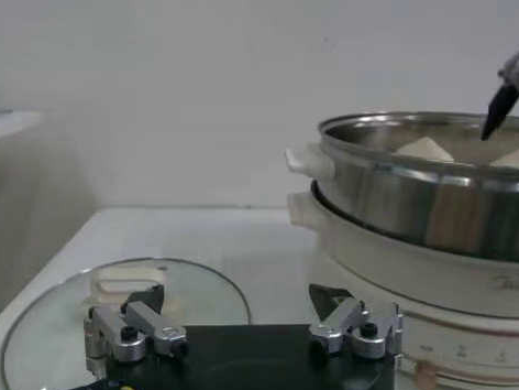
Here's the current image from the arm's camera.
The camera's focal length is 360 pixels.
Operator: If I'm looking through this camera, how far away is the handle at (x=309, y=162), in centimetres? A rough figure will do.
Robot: It's about 37 centimetres away.
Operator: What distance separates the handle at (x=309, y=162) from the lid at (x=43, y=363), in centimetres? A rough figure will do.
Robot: The distance is about 35 centimetres.
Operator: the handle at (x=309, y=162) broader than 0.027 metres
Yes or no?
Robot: yes
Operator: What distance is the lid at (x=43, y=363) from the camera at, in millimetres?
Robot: 378 millimetres, roughly.
